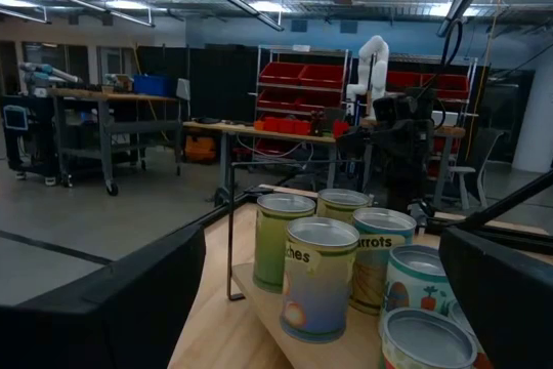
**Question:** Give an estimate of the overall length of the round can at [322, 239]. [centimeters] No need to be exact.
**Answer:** 11 cm.

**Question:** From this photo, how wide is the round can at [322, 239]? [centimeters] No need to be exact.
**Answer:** 6 cm.

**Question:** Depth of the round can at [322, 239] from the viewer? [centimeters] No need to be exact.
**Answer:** 29 cm.

